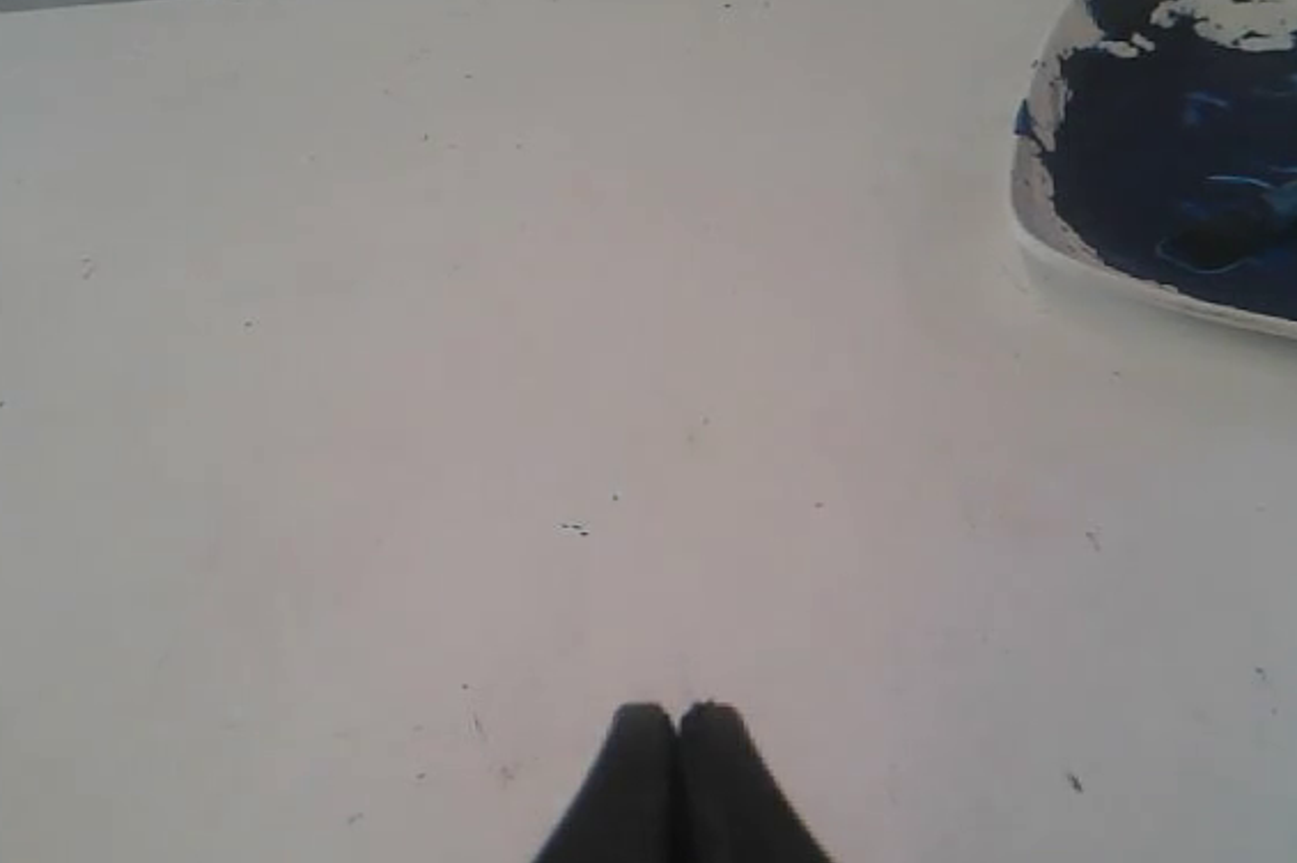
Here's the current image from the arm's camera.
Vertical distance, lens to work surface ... 24 cm.
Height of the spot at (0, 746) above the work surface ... 0 cm.
